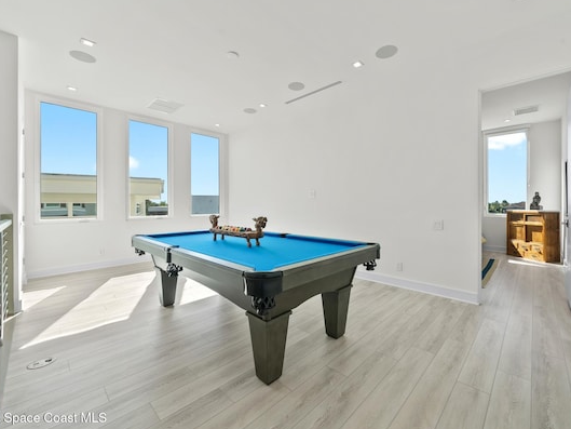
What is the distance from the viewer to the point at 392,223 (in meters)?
3.58

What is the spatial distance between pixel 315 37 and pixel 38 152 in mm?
4503

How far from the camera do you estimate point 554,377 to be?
162 cm

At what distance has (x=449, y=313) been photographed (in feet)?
8.60

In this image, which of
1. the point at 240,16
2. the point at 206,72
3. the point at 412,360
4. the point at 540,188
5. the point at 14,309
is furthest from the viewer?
the point at 540,188

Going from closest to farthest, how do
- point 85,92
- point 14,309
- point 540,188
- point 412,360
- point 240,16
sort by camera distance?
point 412,360
point 240,16
point 14,309
point 85,92
point 540,188

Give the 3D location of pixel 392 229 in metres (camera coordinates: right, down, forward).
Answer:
(1.48, 0.20, 3.58)

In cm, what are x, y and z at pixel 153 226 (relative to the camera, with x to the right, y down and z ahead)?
(-259, 23, 561)

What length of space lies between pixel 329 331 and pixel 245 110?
415 cm

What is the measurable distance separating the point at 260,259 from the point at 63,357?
1.63 m

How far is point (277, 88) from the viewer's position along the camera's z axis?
396 centimetres

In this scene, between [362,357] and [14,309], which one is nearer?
[362,357]

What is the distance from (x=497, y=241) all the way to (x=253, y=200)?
18.4ft

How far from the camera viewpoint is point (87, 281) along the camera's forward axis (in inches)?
160

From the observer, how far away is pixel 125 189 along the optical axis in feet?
17.0

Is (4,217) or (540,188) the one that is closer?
(4,217)

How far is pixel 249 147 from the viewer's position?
5.97 meters

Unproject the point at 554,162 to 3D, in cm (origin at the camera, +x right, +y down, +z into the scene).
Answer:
(544, -105, 498)

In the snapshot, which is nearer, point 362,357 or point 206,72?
point 362,357

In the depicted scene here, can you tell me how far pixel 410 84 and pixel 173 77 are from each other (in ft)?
10.4

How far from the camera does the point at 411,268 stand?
3.39m

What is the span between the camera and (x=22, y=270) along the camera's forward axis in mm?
3642

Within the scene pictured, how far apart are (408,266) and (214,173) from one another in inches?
191
